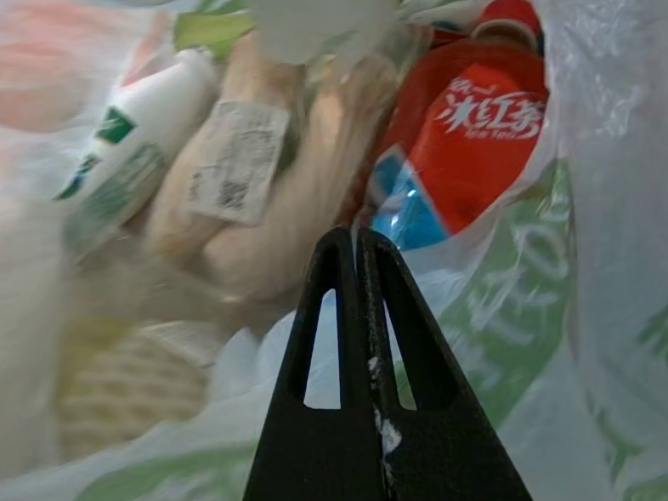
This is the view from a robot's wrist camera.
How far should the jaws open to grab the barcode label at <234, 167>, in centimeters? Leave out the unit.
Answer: 3.6
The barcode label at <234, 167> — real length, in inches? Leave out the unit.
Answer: 2.4
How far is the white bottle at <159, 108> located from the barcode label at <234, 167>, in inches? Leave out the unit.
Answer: 2.4
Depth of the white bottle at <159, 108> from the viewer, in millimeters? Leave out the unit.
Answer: 295
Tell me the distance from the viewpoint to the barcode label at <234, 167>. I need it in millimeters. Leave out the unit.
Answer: 271
